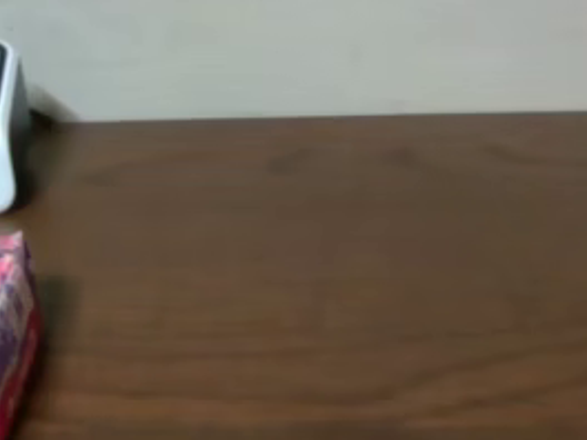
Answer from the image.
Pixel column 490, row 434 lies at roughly 0.31 m from the camera.
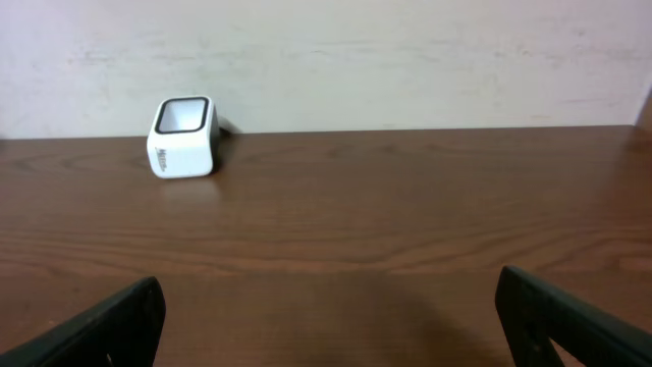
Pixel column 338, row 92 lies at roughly 0.57 m from the camera.
